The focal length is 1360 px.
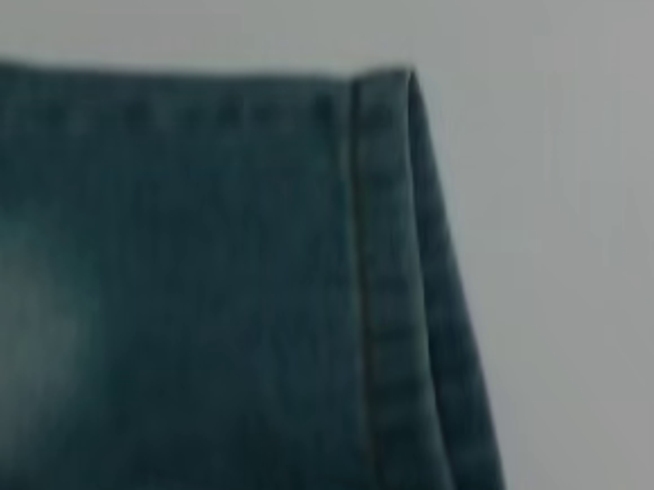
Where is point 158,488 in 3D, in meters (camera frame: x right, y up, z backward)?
(-0.039, -0.056, -0.317)

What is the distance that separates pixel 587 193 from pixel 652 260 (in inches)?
1.07

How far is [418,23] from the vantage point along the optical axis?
0.427 m

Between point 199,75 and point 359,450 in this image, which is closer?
point 359,450

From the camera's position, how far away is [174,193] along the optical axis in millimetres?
384

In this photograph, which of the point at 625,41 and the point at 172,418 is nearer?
the point at 172,418

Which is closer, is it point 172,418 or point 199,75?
point 172,418

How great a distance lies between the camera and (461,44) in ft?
1.380

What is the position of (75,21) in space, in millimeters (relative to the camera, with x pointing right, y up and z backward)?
(-81, 72, -432)

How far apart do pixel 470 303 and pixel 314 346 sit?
4.4 centimetres

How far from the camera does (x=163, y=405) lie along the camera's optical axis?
342mm

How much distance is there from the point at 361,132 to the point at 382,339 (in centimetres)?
7.1

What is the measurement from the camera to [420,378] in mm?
342

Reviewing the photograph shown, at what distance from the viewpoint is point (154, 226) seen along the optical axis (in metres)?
0.377

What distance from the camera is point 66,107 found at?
40.5 cm

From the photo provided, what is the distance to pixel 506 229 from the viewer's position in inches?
14.84

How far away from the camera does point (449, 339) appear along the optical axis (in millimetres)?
354

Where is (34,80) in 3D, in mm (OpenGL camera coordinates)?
(-89, 50, -412)

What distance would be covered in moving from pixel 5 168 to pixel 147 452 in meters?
0.104

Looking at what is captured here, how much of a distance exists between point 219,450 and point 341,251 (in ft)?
0.217

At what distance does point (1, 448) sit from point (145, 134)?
0.348ft
